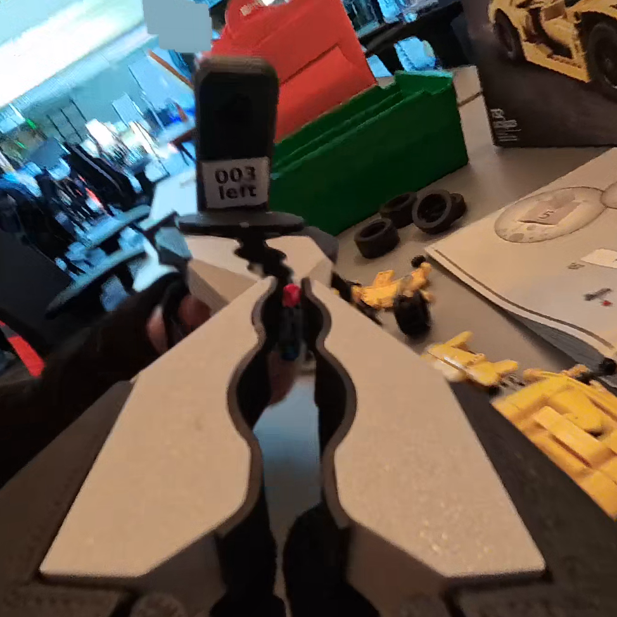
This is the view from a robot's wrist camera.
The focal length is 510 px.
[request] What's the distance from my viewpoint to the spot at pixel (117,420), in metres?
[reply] About 0.085 meters from the camera.
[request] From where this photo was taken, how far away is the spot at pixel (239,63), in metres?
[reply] That's 0.267 meters.
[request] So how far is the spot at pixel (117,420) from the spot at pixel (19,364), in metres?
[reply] ~3.857 meters
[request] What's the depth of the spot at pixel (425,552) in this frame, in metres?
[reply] Around 0.064 meters.
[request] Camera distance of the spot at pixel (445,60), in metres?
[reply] Depth: 1.171 meters.
